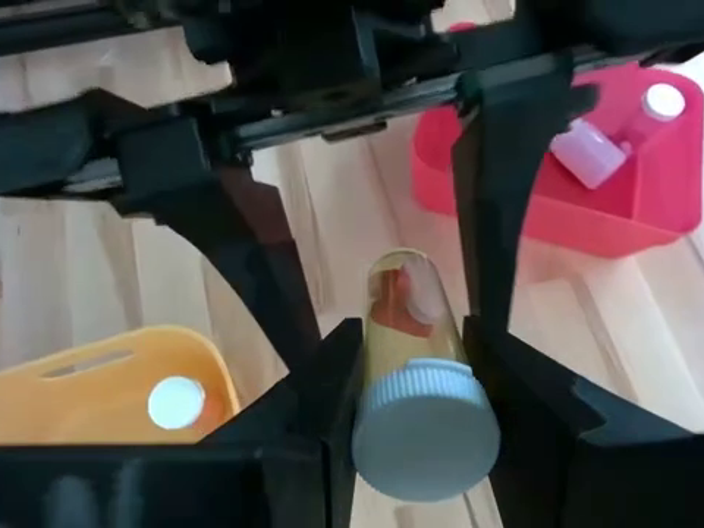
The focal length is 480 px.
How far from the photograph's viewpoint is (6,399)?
9.99 inches

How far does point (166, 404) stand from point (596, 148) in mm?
322

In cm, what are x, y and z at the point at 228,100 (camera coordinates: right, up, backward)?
(-3.2, 4.2, -12.5)

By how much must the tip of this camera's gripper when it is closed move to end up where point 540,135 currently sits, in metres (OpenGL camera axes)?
(0.030, 0.049, -0.007)

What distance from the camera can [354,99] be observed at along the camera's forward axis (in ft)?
0.408

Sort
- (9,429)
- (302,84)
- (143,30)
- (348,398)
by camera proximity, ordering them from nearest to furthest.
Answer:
(348,398) < (302,84) < (9,429) < (143,30)

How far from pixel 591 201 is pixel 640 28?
0.918ft

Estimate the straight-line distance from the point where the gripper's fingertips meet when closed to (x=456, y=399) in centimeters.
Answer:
3.2

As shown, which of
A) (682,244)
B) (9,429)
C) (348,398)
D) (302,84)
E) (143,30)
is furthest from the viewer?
(143,30)

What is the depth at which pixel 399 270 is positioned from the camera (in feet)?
0.395

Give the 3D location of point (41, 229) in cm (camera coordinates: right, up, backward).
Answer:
(-22.0, 2.5, -35.1)

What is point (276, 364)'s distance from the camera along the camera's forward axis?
0.318m

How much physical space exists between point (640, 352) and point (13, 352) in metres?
0.417

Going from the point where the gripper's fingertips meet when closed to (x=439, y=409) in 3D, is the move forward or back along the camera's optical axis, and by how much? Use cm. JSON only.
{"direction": "back", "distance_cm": 3.1}

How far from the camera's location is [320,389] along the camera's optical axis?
0.242 feet

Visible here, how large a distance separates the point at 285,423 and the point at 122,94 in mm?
402

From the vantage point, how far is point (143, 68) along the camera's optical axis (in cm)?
39.9

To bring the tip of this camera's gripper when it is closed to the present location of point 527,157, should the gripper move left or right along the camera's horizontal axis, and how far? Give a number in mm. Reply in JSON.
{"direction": "right", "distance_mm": 28}

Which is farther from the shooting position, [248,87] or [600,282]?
[600,282]

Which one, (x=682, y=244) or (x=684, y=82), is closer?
(x=684, y=82)

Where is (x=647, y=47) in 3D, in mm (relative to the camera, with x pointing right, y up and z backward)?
(65, 48, -101)

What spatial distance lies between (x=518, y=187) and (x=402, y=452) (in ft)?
0.242

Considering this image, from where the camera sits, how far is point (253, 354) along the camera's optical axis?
1.051 ft

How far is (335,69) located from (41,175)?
0.073 metres

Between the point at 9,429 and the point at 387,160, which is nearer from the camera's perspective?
the point at 9,429

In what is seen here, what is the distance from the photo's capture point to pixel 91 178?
0.120 m

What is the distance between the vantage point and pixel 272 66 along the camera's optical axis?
11.6 centimetres
